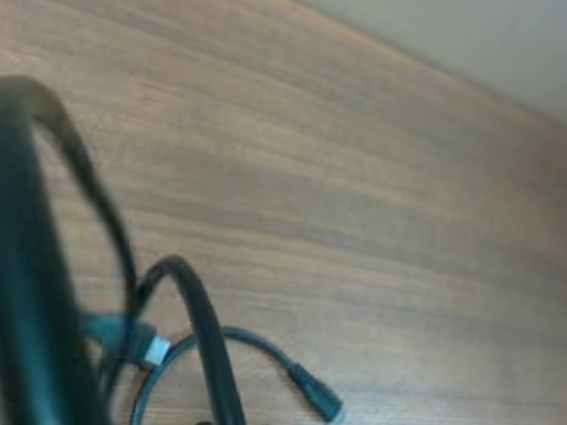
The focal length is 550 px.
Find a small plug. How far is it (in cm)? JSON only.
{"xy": [324, 400], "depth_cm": 33.3}
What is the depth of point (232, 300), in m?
0.331
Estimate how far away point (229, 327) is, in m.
0.321
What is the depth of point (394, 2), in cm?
48.5
